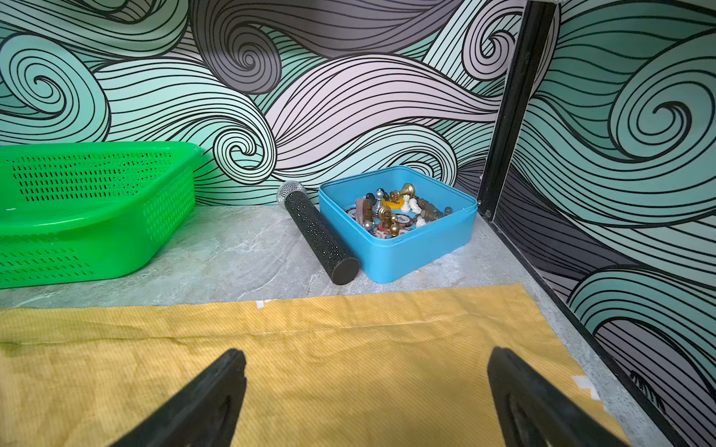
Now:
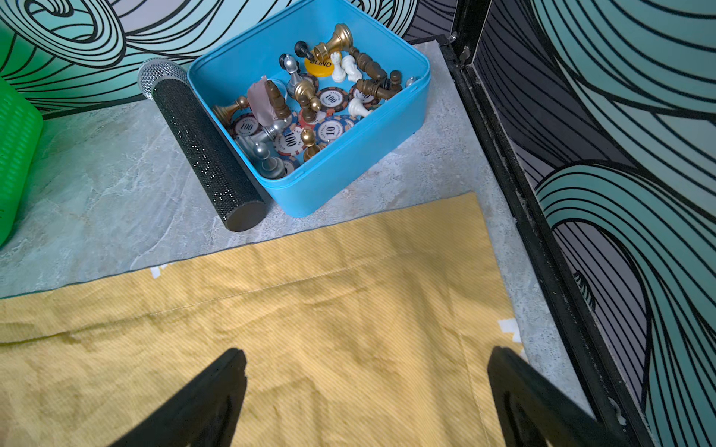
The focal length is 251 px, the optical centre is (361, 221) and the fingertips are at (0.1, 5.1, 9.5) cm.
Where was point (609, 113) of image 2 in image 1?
[604, 234]
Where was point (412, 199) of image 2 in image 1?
[471, 283]
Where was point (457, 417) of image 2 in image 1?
out of view
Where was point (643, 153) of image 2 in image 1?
[639, 254]
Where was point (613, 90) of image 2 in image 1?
[601, 220]
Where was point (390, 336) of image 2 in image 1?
[473, 380]
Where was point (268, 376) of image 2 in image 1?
[358, 400]
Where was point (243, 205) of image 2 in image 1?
[348, 259]
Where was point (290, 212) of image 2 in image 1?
[376, 276]
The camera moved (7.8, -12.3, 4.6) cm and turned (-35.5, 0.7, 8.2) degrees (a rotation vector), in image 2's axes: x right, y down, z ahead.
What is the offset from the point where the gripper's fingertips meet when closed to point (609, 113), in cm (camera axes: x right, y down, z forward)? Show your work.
In image 1: (604, 234)
Lens distortion: small, but non-square pixels can throw off triangulation
Depth by eye: about 19.7 cm
Right of the camera: about 19.5 cm
Down from the camera: about -7.9 cm
Offset = (right, down, depth) - fingertips = (19.5, -7.9, 19.7) - (0.1, 5.1, 9.5) = (19.4, -13.0, 10.2) cm
Between the fingers? no
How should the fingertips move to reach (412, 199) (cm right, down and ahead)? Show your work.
In image 1: (471, 283)
Lens distortion: small, but non-square pixels can throw off triangulation
Depth by eye: about 24.6 cm
Right of the camera: about 5.0 cm
Down from the camera: about -2.0 cm
Offset = (right, down, depth) - fingertips = (5.0, -2.0, 24.6) - (0.1, 5.1, 9.5) = (4.9, -7.1, 15.1) cm
Between the fingers? no
